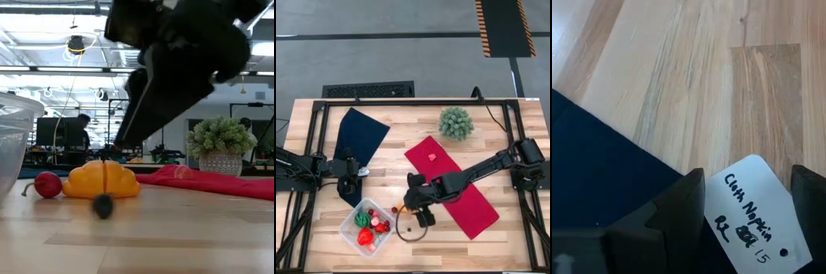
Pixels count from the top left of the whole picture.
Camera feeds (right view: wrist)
(1) How far is the white label located at column 753, row 214 from me, looking through this camera?
Solution: 0.103 m
(2) How far apart sideways are the gripper tips and the white label located at column 753, row 214, and in what direction?
Solution: right: 0.002 m
(3) In image space from the wrist cam, does the gripper go up or down toward the white label located at column 753, row 214?
Solution: down
